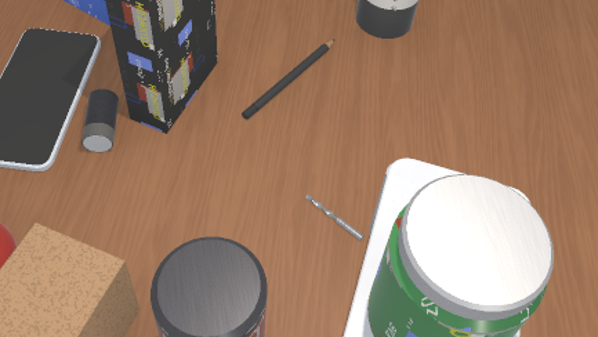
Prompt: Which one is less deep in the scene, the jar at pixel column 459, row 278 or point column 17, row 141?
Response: jar at pixel column 459, row 278

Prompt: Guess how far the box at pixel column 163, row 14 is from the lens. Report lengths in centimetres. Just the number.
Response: 49.7

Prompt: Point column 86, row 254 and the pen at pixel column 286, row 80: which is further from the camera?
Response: pen at pixel column 286, row 80

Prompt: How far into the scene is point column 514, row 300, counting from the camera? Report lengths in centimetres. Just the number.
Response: 32.1

